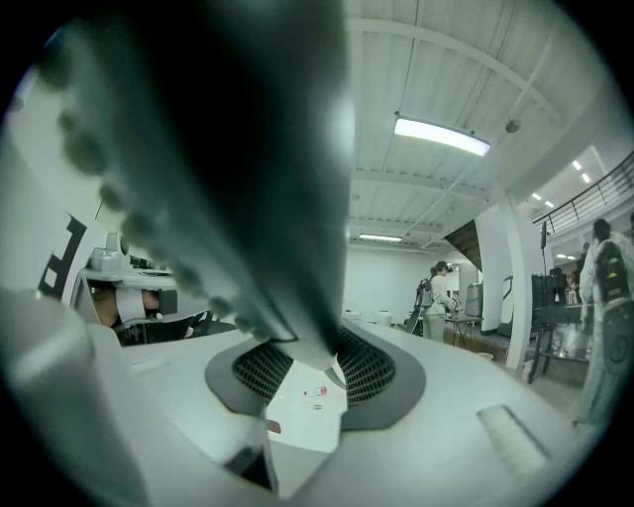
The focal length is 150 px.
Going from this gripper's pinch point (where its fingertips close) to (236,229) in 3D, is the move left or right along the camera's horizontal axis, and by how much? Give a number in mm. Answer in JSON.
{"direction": "left", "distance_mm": 23}

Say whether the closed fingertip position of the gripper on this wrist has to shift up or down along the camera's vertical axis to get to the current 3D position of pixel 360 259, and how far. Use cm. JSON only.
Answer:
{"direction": "down", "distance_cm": 34.7}

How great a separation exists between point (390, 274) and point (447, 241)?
2112 mm

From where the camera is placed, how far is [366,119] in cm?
138.4

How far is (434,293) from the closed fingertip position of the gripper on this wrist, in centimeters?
228.5

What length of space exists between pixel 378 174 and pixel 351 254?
3.30 metres

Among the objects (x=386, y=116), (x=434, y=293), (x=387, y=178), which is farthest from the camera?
(x=387, y=178)

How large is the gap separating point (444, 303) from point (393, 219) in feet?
8.10

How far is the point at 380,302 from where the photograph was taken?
4514mm

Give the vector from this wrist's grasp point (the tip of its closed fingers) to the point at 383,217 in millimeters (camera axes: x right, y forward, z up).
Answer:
(1649, 3424, 827)

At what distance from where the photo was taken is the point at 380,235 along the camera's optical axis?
3846mm

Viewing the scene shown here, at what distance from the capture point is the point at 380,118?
132.7cm

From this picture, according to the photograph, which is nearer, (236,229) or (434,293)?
(236,229)

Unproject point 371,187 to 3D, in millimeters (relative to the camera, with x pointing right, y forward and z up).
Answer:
(998, 2582, 1126)

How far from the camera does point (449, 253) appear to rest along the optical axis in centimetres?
438.0

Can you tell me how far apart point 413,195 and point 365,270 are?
9.702 feet

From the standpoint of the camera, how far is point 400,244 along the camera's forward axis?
15.617 ft

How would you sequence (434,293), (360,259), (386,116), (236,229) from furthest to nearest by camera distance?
(360,259) → (434,293) → (386,116) → (236,229)

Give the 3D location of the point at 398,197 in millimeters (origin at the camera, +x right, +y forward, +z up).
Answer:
(1609, 2701, 1014)

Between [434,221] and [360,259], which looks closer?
[434,221]

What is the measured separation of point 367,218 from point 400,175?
1681 mm

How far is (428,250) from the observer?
14.458 feet

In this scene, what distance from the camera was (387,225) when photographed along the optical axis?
3652mm

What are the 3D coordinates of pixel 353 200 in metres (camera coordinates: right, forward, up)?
(0.743, 3.054, 1.014)

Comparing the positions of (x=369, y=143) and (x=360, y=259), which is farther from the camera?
(x=360, y=259)

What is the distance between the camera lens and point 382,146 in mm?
1698

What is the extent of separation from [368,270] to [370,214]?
2134 millimetres
